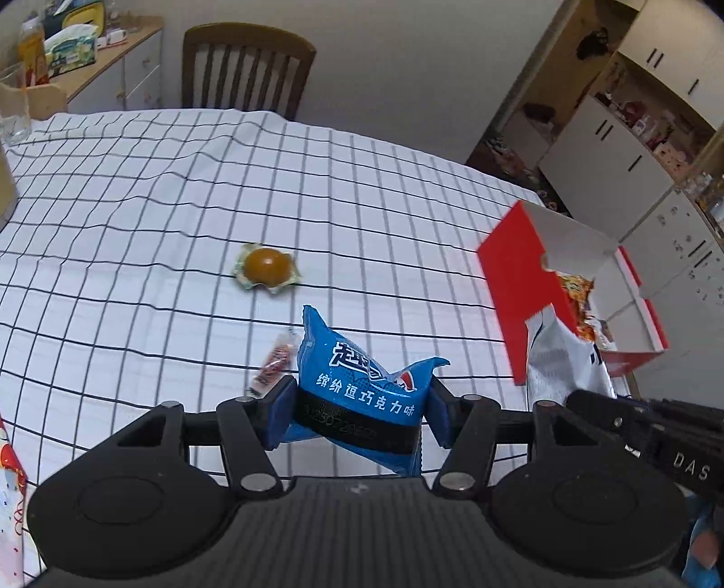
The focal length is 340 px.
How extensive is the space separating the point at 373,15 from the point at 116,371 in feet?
3.744

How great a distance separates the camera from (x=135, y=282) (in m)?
0.277

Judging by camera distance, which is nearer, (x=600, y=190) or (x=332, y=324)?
(x=332, y=324)

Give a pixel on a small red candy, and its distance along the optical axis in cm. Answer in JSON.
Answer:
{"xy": [272, 362], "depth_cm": 27.4}

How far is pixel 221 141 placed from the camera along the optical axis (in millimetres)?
409

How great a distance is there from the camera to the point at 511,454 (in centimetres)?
30.3

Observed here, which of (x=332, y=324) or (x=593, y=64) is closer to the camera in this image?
(x=332, y=324)

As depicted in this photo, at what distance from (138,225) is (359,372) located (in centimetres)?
32.3

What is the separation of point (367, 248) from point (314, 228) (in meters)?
0.066

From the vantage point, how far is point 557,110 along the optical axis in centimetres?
228.6

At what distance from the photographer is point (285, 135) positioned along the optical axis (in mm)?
471

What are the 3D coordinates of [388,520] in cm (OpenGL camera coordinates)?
(0.5, -3.8, -5.0)

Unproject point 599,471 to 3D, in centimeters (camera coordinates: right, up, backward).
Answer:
(5.2, -3.6, -5.2)

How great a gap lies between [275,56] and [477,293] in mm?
948

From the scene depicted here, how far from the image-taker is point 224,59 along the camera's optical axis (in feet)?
2.687

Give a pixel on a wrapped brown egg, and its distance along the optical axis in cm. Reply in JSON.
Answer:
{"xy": [265, 266], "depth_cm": 30.4}

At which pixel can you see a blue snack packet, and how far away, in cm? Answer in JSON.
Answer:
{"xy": [362, 380], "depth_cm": 12.6}

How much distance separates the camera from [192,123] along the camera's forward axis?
0.429 meters

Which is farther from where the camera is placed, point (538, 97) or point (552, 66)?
point (538, 97)

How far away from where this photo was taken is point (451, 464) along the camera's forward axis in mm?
66
